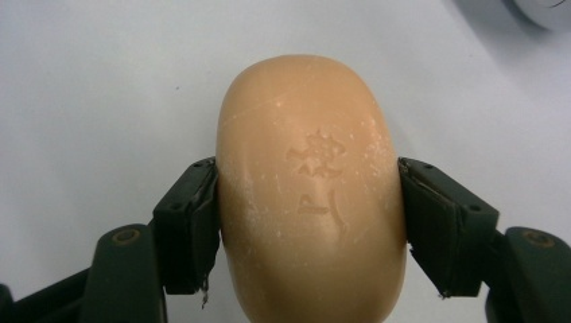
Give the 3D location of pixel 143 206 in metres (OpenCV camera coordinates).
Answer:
(-0.075, 0.024, 0.155)

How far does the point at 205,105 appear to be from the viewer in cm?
16.6

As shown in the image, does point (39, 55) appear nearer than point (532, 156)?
Yes

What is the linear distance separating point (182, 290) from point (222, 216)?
1.9cm

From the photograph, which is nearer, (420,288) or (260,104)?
(260,104)

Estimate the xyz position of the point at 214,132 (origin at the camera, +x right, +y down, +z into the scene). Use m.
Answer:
(-0.039, -0.016, 0.165)

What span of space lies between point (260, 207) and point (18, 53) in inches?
7.09

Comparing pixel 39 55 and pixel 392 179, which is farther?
pixel 39 55

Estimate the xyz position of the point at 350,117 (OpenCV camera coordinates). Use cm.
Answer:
(1.6, -1.1, 7.1)

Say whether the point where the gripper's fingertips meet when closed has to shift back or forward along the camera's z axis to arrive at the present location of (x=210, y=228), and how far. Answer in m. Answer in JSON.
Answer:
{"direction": "back", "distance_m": 0.037}

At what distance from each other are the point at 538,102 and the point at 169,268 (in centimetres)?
23.6

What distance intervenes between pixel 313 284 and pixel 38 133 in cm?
16.8

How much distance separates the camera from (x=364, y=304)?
69 millimetres

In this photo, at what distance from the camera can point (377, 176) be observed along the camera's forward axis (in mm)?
71

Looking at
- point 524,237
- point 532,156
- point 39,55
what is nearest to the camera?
point 524,237

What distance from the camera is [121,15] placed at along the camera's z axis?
167mm

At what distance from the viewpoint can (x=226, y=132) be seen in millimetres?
75

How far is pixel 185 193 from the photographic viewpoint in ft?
0.233

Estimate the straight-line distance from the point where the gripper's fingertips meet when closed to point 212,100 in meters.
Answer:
0.085

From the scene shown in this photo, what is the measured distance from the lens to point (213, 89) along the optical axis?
168 millimetres

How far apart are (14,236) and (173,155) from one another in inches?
3.41

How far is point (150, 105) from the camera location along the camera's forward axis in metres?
0.162

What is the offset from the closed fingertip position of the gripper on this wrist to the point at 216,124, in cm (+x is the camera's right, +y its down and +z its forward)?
(-4.8, -2.7, 5.3)

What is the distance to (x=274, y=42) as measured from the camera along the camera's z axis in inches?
6.90

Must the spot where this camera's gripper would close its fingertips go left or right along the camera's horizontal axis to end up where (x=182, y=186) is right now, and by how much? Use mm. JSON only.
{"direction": "left", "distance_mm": 35}

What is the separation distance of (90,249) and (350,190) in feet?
0.483

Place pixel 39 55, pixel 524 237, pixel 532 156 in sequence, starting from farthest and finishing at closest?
pixel 532 156 > pixel 39 55 > pixel 524 237
